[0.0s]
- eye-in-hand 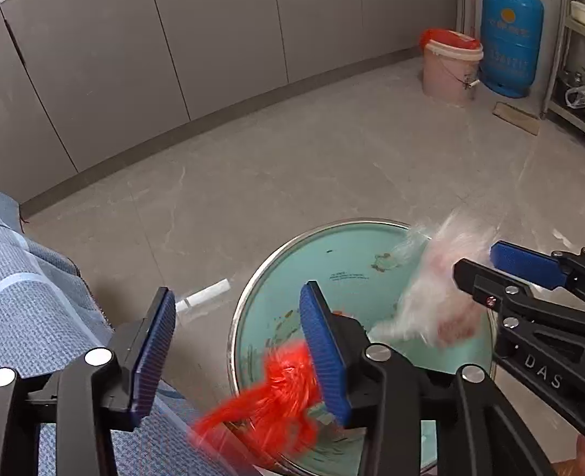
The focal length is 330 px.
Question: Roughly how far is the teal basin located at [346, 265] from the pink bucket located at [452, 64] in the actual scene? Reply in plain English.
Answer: Around 43.6 inches, point to point.

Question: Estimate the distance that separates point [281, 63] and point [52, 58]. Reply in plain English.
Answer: They're about 30.8 inches apart.

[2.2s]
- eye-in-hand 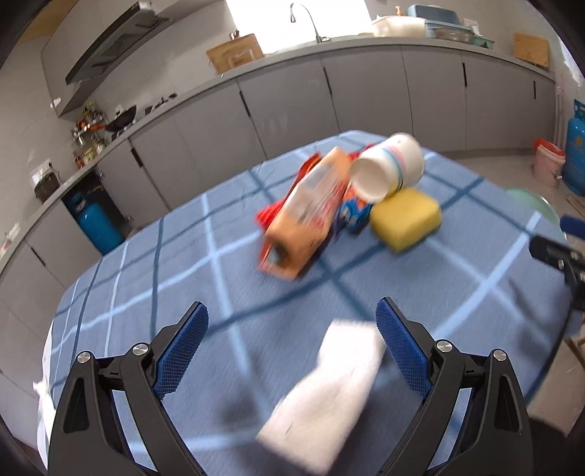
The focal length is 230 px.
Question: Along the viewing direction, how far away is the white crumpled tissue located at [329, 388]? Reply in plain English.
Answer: About 4.3 inches.

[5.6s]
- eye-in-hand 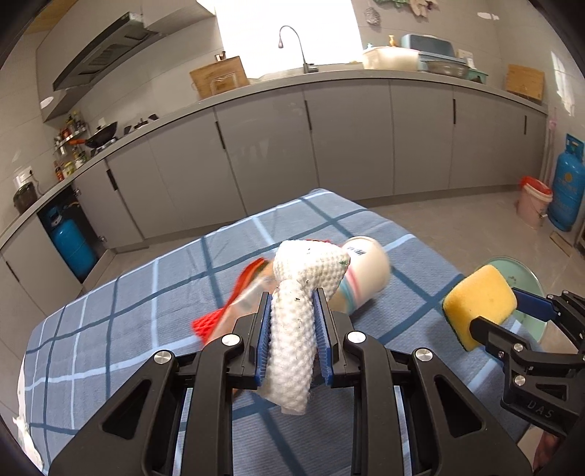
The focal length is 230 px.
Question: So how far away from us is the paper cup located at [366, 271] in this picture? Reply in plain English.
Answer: Around 7.7 inches.

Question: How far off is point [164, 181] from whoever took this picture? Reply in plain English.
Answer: 44.1 inches from the camera.

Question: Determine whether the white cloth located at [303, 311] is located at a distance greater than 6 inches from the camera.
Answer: no

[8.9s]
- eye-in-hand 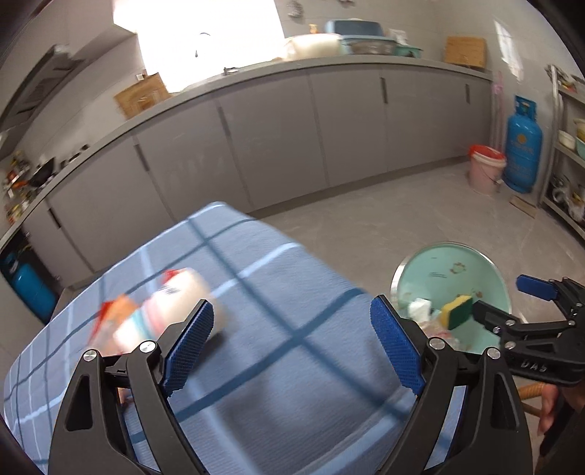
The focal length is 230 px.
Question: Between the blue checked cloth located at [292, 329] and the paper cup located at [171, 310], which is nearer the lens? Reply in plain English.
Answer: The paper cup is closer to the camera.

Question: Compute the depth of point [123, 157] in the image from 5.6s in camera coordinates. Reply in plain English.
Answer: Somewhere near 39.5 inches.

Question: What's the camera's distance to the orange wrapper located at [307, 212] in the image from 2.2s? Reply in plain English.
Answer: The orange wrapper located at [307, 212] in the image from 2.2s sits about 9.0 inches away.

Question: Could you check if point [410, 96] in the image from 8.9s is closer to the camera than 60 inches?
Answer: yes

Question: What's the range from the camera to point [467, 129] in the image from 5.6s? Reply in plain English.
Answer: I'd estimate 34.8 inches.

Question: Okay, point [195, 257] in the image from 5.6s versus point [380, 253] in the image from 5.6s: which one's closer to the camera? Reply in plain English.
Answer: That would be point [380, 253] in the image from 5.6s.

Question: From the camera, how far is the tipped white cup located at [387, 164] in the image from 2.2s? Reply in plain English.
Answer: 7.9 inches.

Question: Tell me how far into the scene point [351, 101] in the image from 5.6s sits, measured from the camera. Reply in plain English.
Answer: 34.7 inches, roughly.

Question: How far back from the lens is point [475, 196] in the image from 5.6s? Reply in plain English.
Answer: 44.7 inches.

